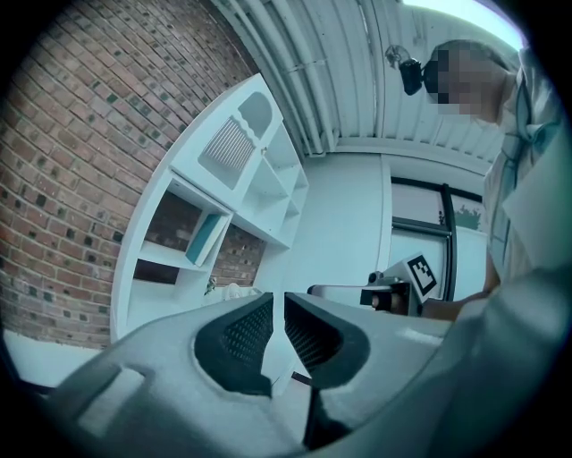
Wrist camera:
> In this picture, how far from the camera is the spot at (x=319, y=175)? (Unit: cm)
163 cm
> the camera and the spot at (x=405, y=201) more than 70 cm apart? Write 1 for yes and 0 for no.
1
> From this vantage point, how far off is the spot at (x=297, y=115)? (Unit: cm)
117 cm
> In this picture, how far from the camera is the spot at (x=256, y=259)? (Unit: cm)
123 cm
